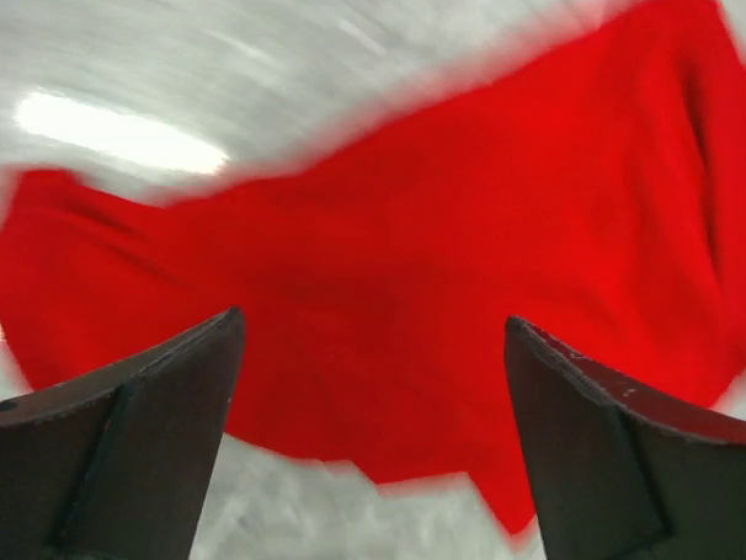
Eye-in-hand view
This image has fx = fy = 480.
How much approach distance remains between the fingertips and the red cloth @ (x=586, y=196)?
Answer: 6.7 inches
how far left or right do the fingers have to go to be in line with the red cloth
Answer: Right 5.4 inches
